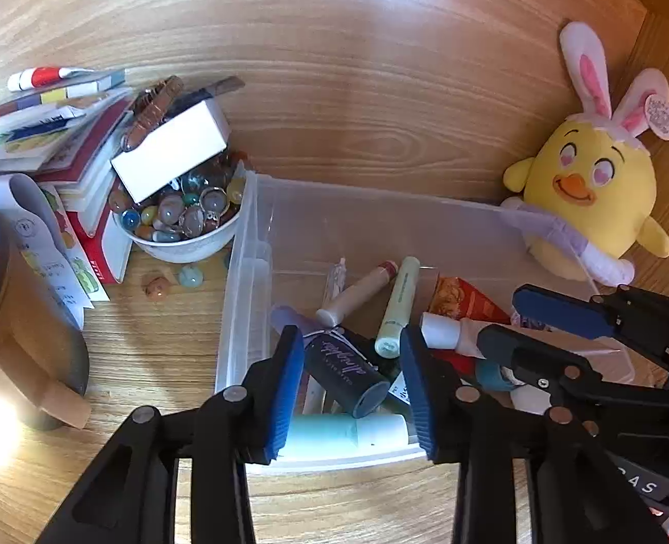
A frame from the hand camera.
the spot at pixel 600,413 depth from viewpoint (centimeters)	7
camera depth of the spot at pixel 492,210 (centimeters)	22
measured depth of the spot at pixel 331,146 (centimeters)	27
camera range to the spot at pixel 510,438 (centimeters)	6
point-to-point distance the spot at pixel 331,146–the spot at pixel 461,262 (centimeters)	16
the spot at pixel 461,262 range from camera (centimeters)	27
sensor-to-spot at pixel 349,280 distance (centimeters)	25
